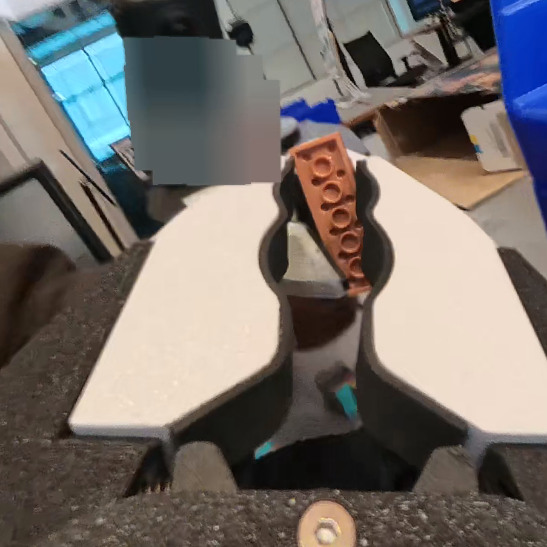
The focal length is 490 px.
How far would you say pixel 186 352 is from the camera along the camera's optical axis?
7.8 centimetres

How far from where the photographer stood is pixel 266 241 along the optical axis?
0.097 metres

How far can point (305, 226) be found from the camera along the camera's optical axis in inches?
5.84

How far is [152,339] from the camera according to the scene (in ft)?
0.262

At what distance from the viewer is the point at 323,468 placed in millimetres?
175

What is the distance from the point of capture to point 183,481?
0.063m

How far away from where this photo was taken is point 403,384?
71 millimetres

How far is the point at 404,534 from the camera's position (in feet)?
0.177

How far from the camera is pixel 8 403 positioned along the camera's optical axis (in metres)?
0.074

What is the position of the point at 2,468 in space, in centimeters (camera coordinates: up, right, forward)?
(-2.2, -3.1, 6.7)
